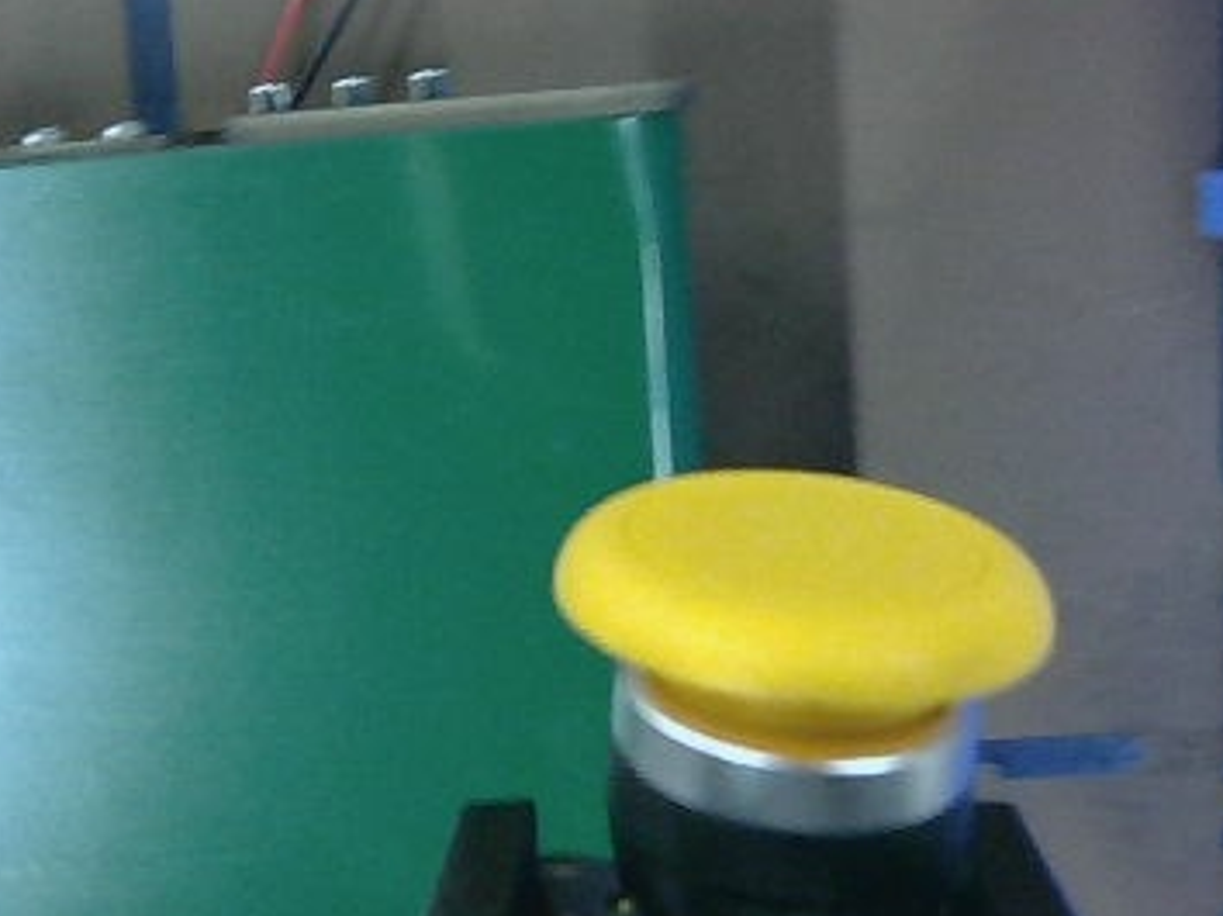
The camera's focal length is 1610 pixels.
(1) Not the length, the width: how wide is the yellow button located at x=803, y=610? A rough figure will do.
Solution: About 4 cm.
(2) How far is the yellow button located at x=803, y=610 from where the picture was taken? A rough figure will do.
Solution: Estimated at 13 cm.
